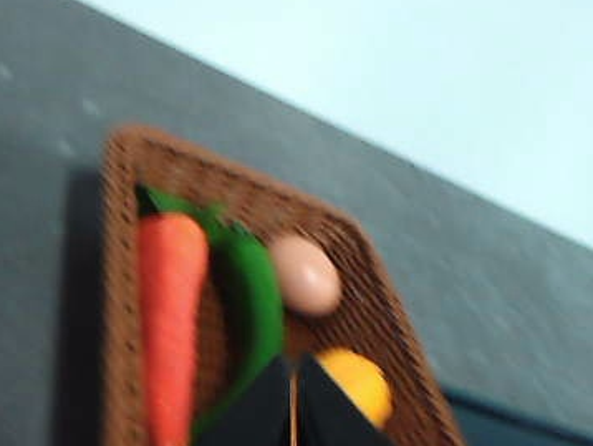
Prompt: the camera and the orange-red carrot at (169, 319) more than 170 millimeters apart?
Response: yes

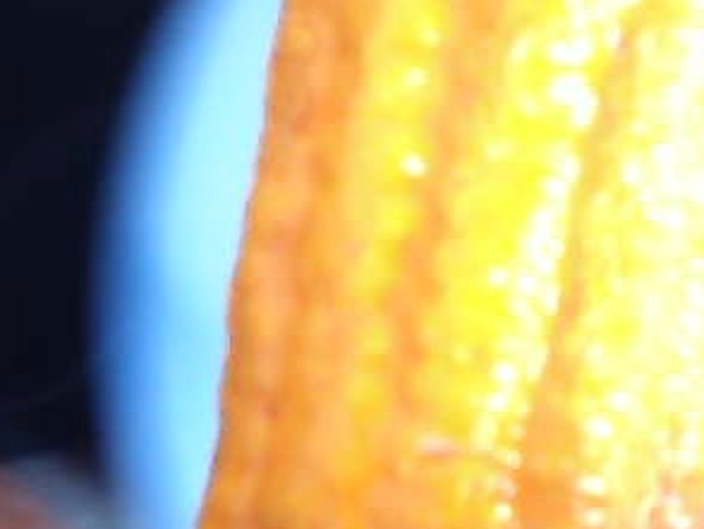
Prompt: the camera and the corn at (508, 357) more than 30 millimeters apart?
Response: yes

